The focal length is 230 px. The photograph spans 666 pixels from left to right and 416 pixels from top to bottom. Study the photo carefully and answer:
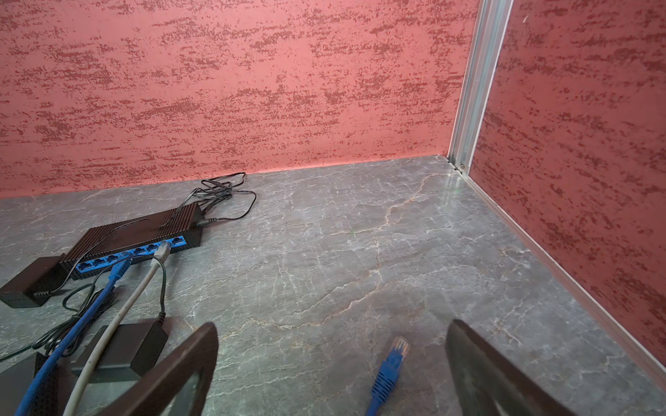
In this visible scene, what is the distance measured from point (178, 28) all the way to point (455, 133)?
50.7 cm

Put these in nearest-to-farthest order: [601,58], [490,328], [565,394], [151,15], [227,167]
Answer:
[565,394], [490,328], [601,58], [151,15], [227,167]

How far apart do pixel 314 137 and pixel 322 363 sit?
1.191 feet

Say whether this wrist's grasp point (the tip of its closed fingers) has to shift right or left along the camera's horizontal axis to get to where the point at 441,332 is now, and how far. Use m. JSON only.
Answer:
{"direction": "right", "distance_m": 0.098}

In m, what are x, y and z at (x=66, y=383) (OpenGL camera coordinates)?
(-0.224, -0.146, -0.200)

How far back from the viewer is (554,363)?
0.18 m

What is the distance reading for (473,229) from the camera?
0.961 ft

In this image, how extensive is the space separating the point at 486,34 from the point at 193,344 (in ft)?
1.66

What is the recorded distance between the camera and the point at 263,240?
314mm

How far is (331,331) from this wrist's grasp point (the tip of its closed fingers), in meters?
0.13

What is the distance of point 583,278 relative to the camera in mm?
273

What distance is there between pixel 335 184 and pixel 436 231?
0.18 meters

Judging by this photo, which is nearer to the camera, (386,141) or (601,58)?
(601,58)

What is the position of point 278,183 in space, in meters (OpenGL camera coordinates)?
(-0.092, 0.030, -0.426)

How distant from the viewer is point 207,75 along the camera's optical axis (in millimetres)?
395

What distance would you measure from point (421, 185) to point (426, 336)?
23.2 cm

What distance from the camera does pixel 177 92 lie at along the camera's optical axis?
0.41m

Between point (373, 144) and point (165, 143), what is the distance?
408 millimetres

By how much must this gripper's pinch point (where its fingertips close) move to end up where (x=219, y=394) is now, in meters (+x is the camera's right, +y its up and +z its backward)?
(-0.084, -0.090, -0.088)

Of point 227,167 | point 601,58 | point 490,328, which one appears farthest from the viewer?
point 227,167

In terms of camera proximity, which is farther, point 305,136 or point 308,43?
point 305,136

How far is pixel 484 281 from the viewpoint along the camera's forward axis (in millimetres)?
235

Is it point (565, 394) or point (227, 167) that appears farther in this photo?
point (227, 167)

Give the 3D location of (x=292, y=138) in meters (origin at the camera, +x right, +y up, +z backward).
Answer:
(-0.071, 0.116, -0.459)

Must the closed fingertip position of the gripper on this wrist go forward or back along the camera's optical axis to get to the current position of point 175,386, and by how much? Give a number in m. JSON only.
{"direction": "back", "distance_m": 0.021}

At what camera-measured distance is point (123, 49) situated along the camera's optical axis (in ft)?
1.22

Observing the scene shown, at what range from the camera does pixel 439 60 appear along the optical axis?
1.320ft
